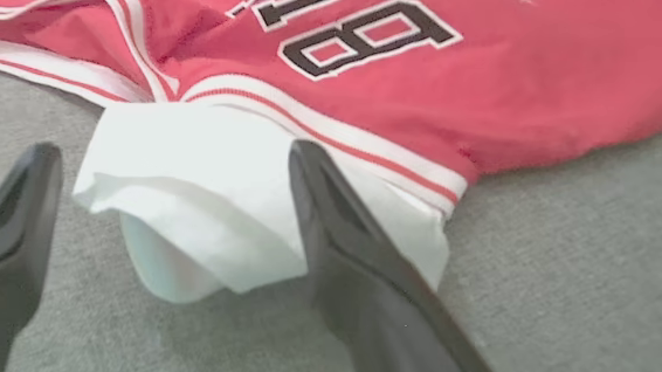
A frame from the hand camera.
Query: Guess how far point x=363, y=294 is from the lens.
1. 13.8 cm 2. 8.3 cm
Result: 2
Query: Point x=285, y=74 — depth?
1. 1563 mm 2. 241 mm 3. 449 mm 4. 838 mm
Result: 2
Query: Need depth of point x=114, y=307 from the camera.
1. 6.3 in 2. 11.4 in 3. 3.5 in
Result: 1
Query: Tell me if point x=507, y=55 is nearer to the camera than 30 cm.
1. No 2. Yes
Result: 2
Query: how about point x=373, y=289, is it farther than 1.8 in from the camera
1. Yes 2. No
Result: 1
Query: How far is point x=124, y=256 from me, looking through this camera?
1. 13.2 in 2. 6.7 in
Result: 2
